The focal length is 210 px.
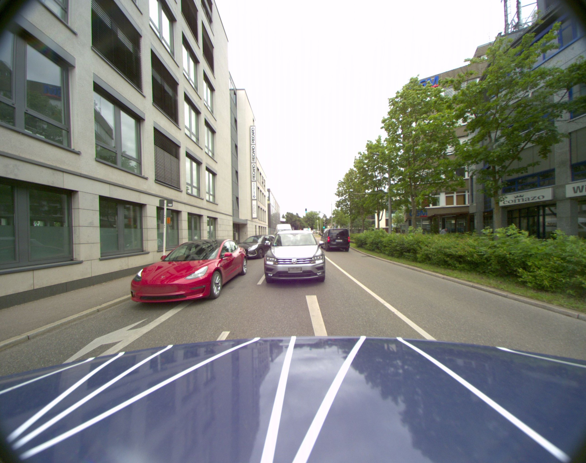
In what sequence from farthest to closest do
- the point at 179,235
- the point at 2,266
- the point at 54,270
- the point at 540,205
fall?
the point at 540,205
the point at 179,235
the point at 54,270
the point at 2,266

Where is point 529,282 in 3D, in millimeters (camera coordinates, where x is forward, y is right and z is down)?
(4847, 5550, 1142)

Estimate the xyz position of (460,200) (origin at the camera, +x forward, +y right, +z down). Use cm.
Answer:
(2577, 2084, -418)

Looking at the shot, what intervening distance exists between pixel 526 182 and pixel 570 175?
7.38 ft

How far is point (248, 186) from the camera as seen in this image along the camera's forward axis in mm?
27868

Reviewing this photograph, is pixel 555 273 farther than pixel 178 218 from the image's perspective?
No

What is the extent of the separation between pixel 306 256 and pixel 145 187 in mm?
7462

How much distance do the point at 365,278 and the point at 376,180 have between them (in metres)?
21.2

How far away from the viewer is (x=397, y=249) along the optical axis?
36.3ft

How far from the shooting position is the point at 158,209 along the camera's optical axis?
29.2 feet

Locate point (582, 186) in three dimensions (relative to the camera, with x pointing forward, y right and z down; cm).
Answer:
(1078, 1512, -246)

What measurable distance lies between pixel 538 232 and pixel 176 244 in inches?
977

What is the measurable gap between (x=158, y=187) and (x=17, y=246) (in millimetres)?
5265

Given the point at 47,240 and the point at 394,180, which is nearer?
the point at 47,240

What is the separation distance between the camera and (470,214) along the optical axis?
22960mm

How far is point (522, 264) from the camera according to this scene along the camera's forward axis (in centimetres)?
500

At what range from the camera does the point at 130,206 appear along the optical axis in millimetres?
7916

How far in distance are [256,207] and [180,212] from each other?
62.6 ft

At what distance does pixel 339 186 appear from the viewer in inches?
1703

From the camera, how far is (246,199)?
89.6 ft

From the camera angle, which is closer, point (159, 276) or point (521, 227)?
point (159, 276)

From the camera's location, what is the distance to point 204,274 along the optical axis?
477cm

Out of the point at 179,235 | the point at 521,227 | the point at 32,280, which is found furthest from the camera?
the point at 521,227
